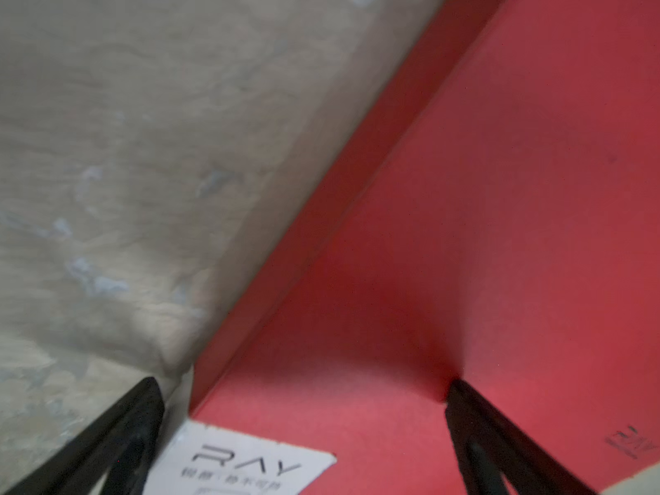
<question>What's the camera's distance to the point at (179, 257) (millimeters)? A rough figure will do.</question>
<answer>82 mm.</answer>
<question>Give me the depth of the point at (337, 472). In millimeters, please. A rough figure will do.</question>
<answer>111 mm.</answer>
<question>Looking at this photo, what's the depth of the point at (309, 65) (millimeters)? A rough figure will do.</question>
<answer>65 mm.</answer>
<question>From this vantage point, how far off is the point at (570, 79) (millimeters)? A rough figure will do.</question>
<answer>63 mm.</answer>
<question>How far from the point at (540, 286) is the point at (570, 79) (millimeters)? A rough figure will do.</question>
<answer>53 mm.</answer>
